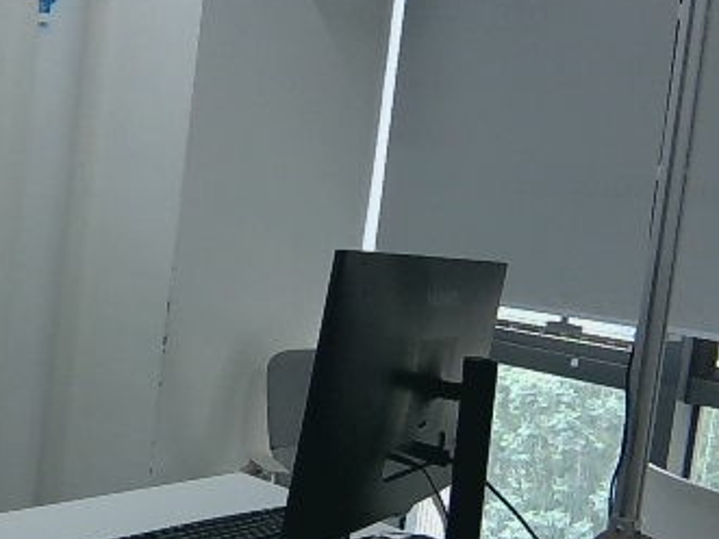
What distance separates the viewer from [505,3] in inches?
112.64

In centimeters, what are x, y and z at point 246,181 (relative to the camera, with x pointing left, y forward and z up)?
(29.1, 258.2, 22.6)

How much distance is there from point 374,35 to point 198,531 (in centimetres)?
189.4

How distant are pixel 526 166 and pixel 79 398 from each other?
1.35m

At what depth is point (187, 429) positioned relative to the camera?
2.50 meters

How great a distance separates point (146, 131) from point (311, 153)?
0.51 metres

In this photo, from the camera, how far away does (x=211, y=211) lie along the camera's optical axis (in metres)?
2.49

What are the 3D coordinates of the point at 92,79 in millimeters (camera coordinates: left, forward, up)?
(690, 2565, 492)

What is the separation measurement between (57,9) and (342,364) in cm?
181.9

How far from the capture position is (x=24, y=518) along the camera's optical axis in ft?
4.51

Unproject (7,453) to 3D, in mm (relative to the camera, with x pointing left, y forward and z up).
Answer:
(924, 2575, -483)

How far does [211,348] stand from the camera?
2537 millimetres

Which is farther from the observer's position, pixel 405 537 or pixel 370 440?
pixel 405 537

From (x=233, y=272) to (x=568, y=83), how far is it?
1.03 meters

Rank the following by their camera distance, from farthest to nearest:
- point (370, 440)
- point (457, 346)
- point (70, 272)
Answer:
point (70, 272), point (457, 346), point (370, 440)

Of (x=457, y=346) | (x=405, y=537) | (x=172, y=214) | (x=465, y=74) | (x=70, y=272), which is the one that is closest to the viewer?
(x=457, y=346)

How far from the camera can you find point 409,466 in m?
1.24

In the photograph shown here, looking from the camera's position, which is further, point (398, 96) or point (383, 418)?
point (398, 96)

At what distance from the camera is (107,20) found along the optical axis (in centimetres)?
254.7

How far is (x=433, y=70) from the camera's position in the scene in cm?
296.7

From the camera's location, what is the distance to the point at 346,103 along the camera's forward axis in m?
2.87

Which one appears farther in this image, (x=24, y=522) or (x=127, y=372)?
(x=127, y=372)

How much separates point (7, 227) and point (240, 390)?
29.91 inches
